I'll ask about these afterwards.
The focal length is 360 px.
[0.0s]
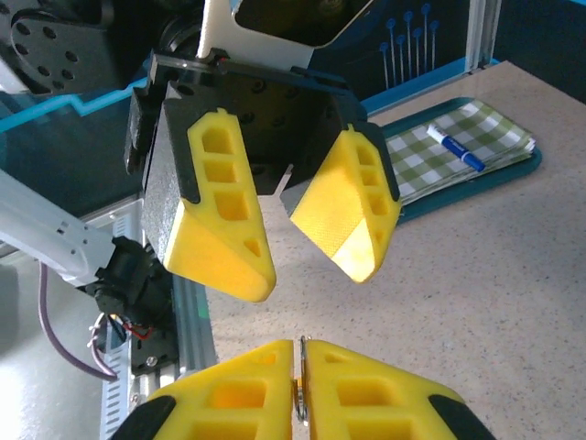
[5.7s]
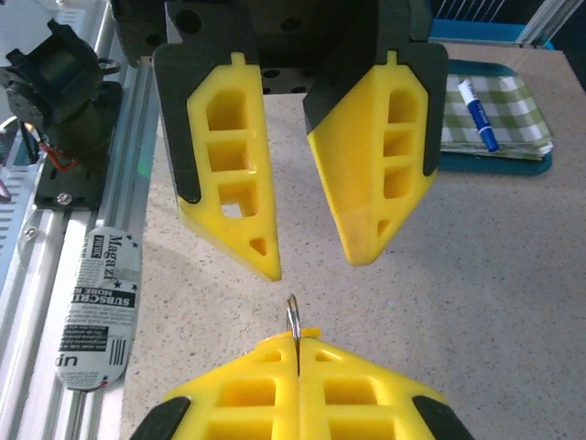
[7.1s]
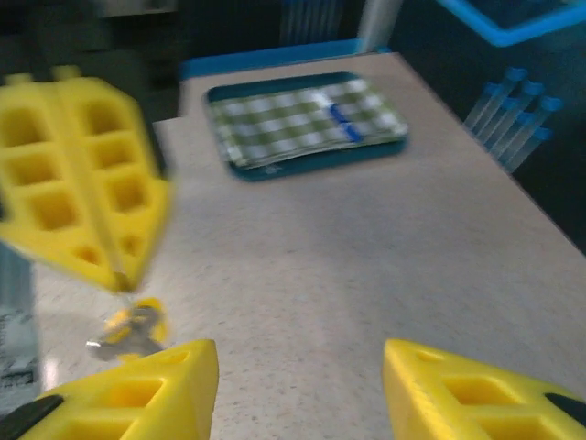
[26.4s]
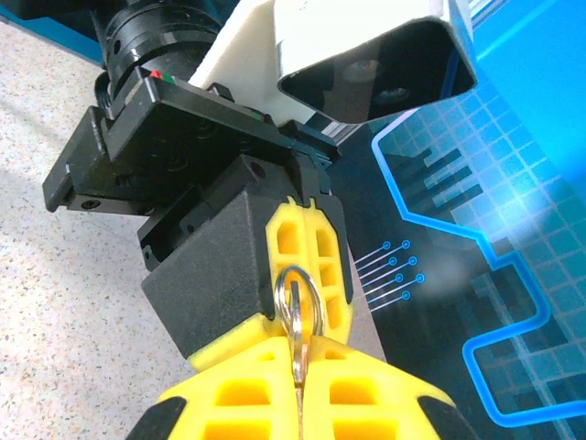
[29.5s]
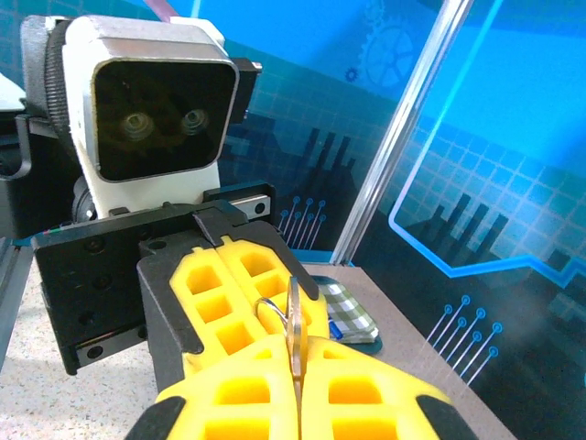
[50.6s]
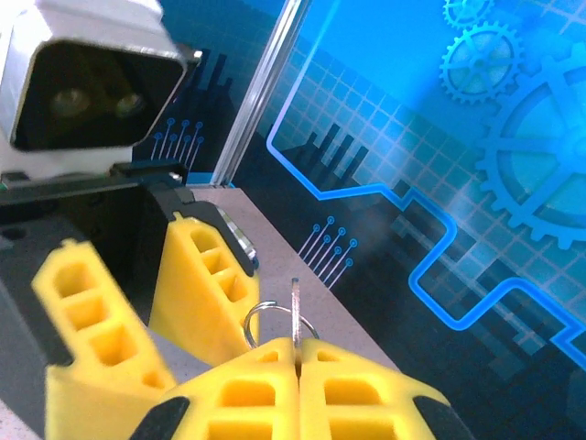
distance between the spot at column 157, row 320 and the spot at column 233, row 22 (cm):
73.4
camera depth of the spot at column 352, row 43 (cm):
72.6
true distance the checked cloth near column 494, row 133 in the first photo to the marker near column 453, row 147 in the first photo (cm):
7.8
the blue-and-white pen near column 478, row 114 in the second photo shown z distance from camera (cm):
53.1
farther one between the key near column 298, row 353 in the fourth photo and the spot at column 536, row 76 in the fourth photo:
spot at column 536, row 76 in the fourth photo
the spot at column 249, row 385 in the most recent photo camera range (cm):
7.2
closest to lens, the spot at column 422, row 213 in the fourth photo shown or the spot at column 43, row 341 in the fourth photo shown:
spot at column 43, row 341 in the fourth photo shown
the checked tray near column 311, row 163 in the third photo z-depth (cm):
55.1
